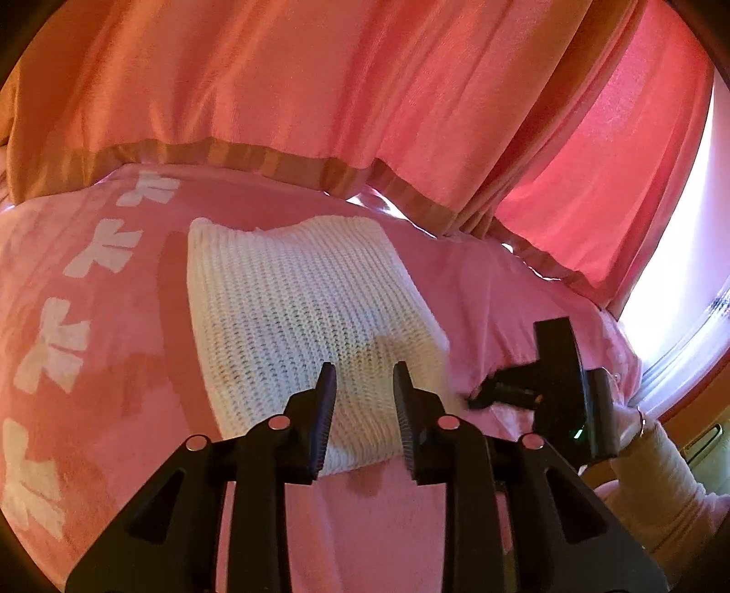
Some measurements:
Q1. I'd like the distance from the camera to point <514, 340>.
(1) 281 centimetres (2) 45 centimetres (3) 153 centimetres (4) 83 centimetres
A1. 2

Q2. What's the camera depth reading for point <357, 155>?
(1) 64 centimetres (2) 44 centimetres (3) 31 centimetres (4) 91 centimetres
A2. 2

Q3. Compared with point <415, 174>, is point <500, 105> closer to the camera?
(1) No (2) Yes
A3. 2

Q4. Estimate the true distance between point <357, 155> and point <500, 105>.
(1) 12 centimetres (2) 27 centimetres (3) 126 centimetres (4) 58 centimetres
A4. 2

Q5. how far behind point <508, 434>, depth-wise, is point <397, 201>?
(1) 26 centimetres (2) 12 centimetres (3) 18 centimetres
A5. 1

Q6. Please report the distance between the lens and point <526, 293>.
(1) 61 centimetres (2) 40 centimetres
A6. 1

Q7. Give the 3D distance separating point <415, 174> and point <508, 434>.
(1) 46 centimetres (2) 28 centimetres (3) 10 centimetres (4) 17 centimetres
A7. 1

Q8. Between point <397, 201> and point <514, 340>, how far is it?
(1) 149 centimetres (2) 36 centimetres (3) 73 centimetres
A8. 2

